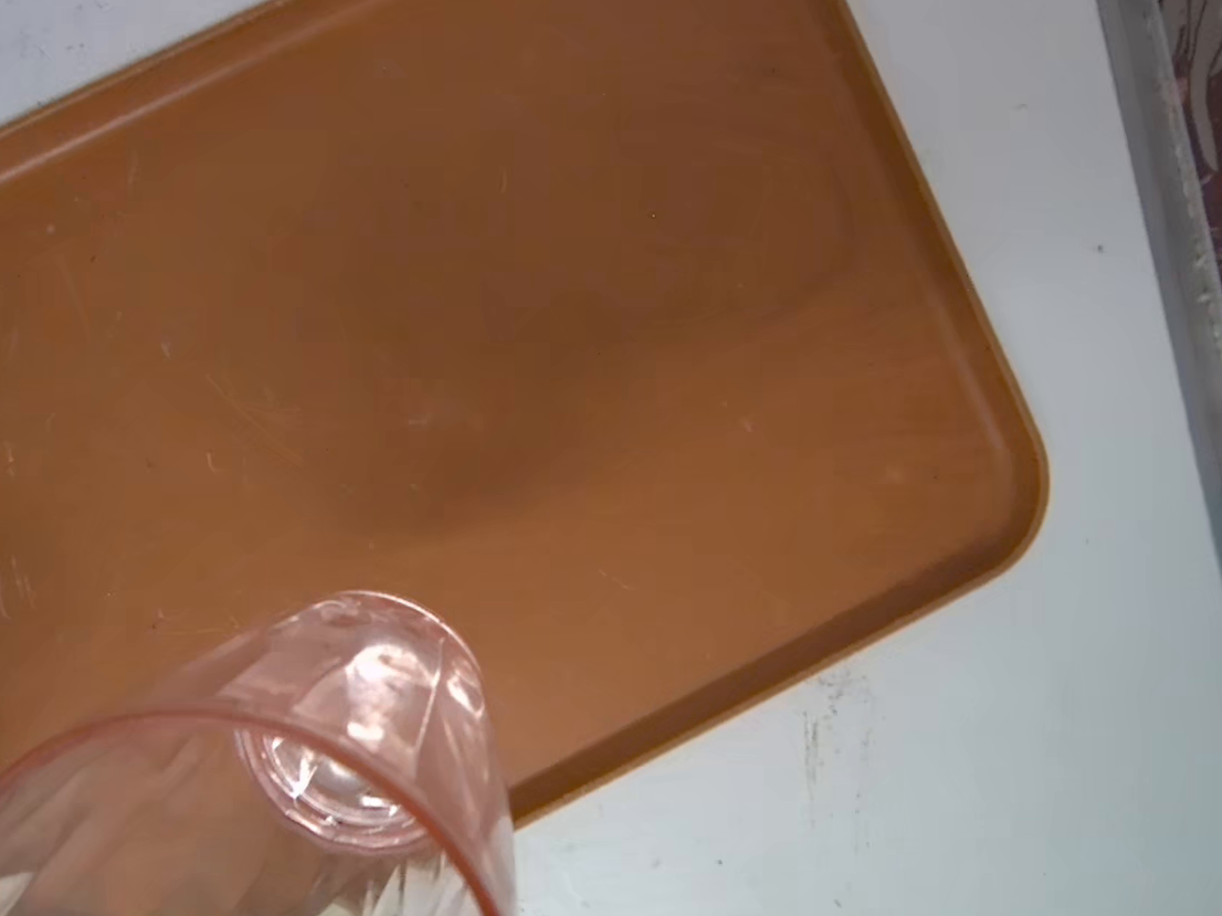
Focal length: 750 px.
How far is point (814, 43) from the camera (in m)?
0.26
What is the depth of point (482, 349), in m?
0.26
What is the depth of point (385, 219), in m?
0.26
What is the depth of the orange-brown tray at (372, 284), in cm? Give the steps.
True span ≈ 27.6 cm
Edges: (217, 26), (567, 801)
Span in the image = √((567 - 217)² + (801 - 26)²) = 850 px
Depth = focal length × true span / span in the image = 750 × 27.6 / 850 = 24.4 cm
